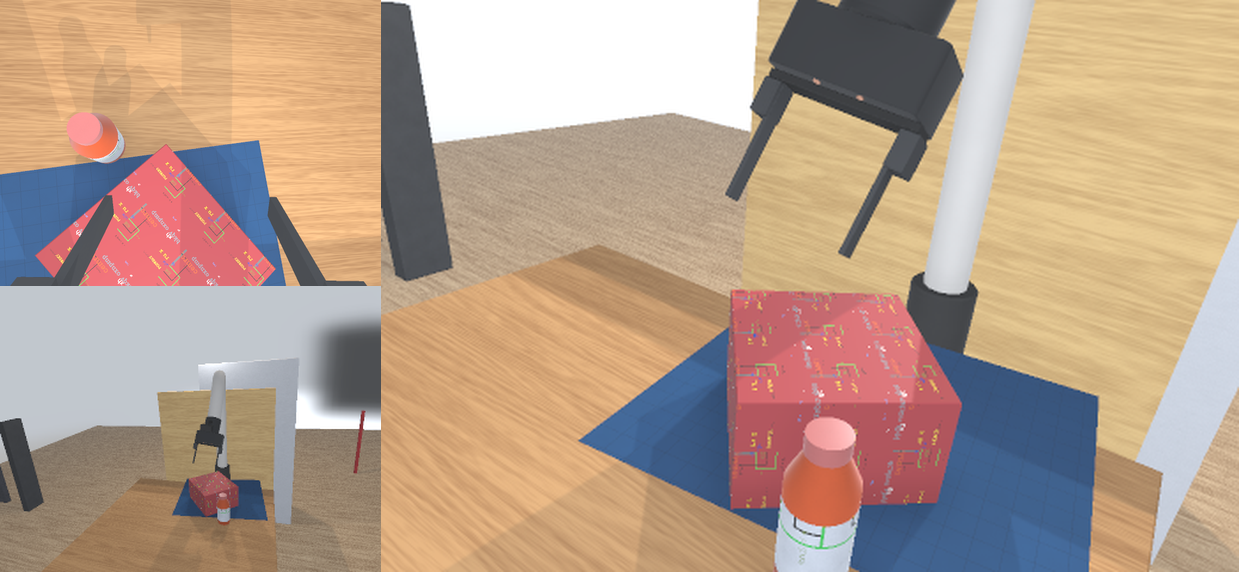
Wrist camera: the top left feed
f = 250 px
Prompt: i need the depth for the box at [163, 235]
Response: Its depth is about 25.3 centimeters.

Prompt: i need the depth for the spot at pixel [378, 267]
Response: Its depth is about 38.0 centimeters.

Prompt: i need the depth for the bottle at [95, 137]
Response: Its depth is about 23.6 centimeters.

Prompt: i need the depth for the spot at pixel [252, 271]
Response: Its depth is about 25.9 centimeters.

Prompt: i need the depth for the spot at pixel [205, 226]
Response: Its depth is about 25.9 centimeters.

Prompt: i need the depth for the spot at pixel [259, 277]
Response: Its depth is about 25.9 centimeters.

